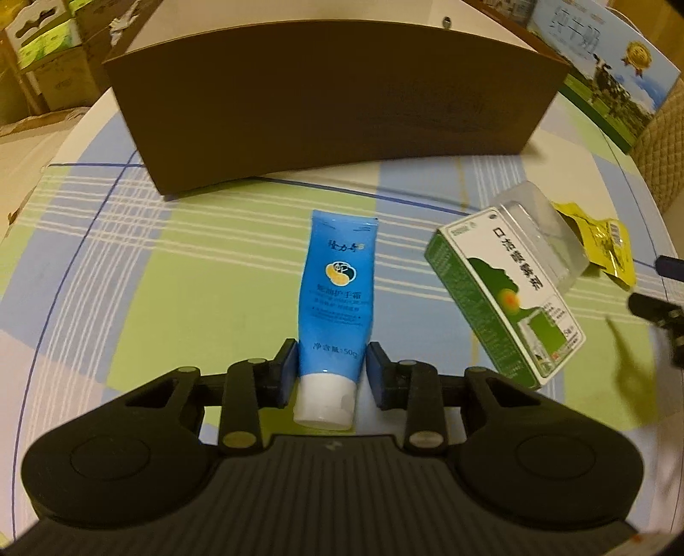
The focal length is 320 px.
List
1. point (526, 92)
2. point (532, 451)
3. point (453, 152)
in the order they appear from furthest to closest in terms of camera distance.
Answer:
point (453, 152), point (526, 92), point (532, 451)

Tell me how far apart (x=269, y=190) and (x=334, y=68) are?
0.344ft

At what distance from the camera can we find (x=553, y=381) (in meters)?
0.173

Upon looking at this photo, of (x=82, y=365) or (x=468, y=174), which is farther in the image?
(x=468, y=174)

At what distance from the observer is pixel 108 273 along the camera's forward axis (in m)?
0.192

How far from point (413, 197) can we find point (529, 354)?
14.4 cm

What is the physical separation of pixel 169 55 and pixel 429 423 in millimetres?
195

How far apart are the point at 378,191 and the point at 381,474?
0.214 m

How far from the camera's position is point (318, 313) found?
0.551 ft

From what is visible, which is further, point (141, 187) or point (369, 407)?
point (141, 187)

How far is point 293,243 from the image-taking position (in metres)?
0.213

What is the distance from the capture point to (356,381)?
156mm

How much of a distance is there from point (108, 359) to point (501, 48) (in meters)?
0.338

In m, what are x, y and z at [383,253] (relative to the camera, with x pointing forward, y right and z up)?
(0.213, 0.035, 0.016)

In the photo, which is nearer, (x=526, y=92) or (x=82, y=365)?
(x=82, y=365)

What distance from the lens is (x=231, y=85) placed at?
156 mm

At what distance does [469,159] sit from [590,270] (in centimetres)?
15.4

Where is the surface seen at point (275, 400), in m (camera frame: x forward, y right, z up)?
(0.103, -0.019, -0.042)

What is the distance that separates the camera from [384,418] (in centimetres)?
16.2

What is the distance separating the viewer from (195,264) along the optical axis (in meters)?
0.202

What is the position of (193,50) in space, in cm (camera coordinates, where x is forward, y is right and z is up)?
(12.6, -7.2, 12.0)

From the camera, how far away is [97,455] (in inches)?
1.78

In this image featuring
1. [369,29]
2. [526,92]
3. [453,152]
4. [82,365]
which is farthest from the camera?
[453,152]
